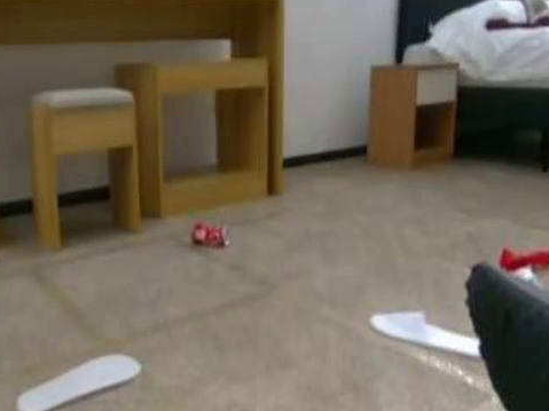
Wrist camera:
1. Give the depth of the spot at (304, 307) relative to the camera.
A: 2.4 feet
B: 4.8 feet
B
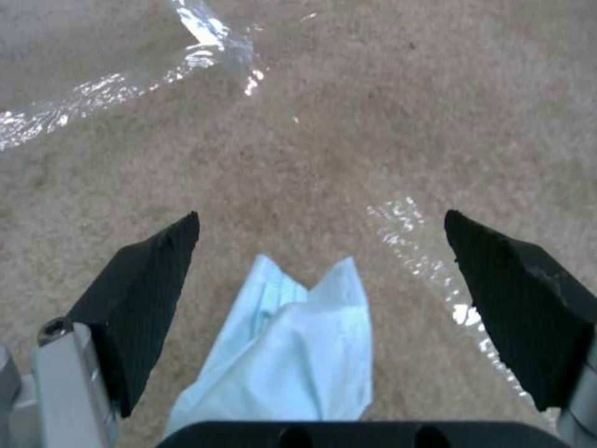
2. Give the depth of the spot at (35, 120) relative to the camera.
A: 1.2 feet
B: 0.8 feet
B
